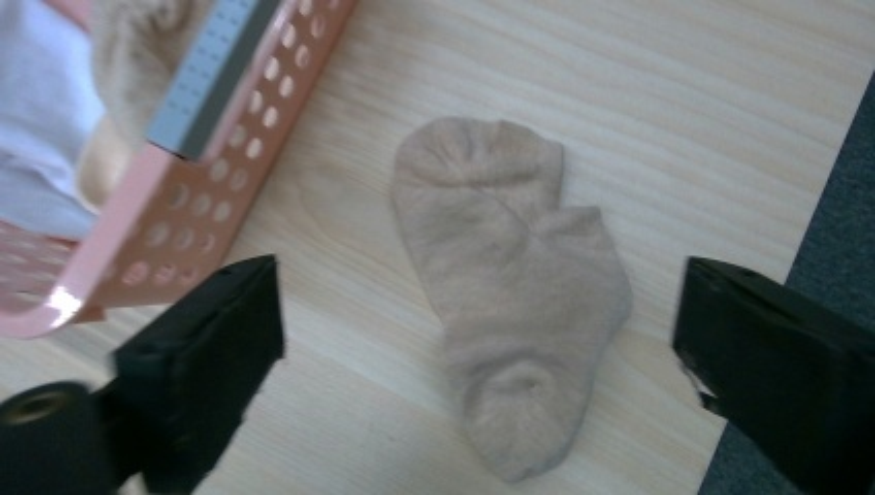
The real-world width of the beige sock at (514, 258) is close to 8.2 cm.
